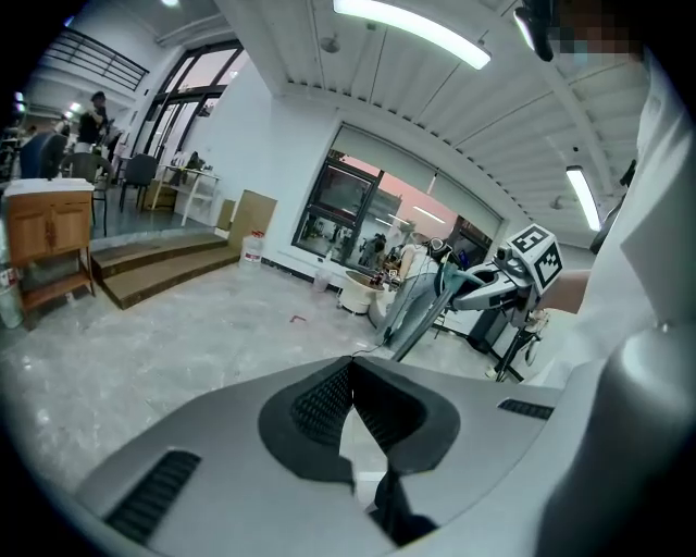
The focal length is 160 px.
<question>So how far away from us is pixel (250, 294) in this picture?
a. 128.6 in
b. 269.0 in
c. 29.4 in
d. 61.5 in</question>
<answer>d</answer>
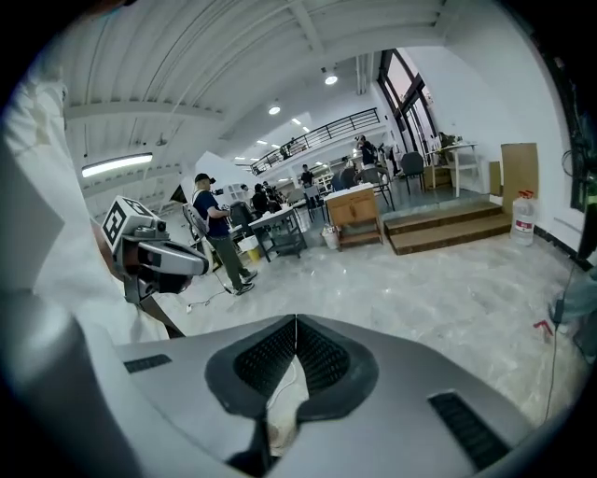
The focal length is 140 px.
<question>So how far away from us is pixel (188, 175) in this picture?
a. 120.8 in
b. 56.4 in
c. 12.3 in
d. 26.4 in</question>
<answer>a</answer>
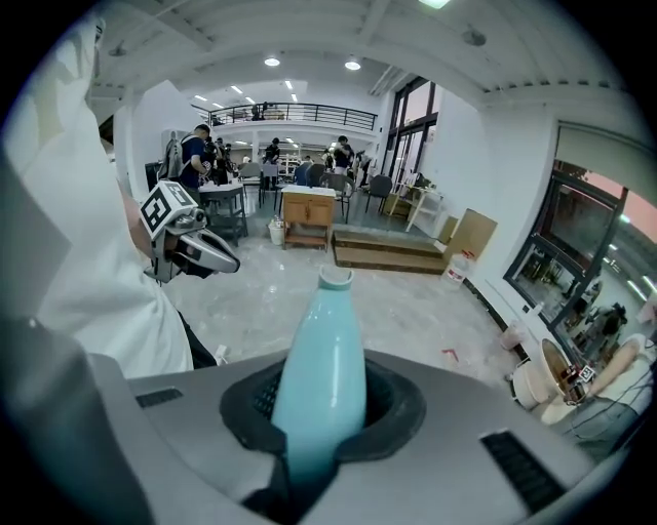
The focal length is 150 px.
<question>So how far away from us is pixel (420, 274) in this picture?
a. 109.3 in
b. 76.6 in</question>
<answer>b</answer>
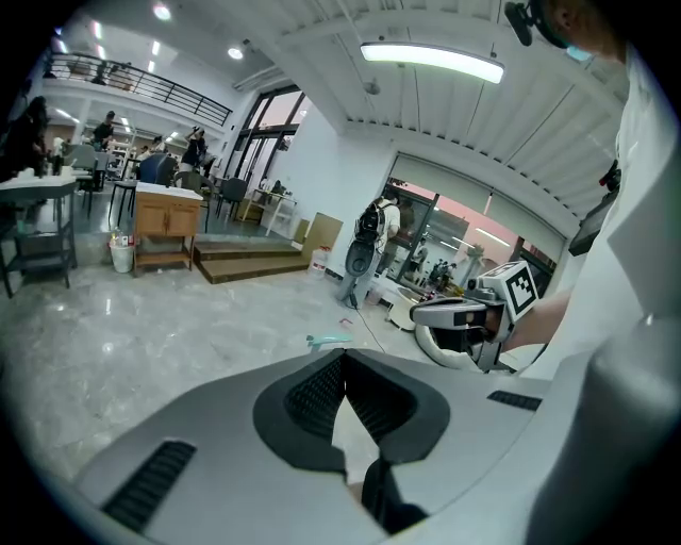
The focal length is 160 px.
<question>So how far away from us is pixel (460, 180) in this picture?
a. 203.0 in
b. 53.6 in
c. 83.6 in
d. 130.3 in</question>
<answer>c</answer>
